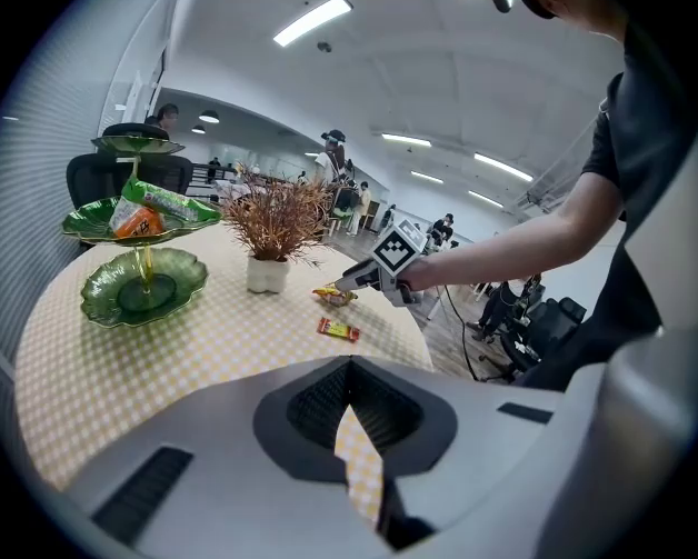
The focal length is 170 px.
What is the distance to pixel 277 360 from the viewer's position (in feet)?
0.762

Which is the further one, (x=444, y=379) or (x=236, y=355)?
(x=236, y=355)

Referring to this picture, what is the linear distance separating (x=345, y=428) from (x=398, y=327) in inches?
11.05

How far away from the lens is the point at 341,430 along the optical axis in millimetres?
174

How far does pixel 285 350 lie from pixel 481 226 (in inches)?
268.01

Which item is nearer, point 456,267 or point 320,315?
point 456,267

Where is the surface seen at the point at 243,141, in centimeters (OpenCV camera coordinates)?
(-234.7, -307.3, 272.4)

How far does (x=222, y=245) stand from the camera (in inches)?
18.21

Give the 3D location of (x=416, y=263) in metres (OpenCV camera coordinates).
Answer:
(0.123, -0.028, 0.293)

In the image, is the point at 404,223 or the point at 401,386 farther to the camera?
the point at 404,223

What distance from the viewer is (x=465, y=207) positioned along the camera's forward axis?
15.874 ft

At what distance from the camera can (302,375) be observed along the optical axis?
78 millimetres

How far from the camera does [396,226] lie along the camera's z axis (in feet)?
0.849

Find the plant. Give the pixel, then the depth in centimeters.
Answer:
[271, 228], 25.7 centimeters

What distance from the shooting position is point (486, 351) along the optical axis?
1743 mm

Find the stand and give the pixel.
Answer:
(143, 292)

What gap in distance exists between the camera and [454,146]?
312.0 centimetres

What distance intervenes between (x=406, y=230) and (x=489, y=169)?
563.1cm

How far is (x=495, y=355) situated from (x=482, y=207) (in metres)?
5.276
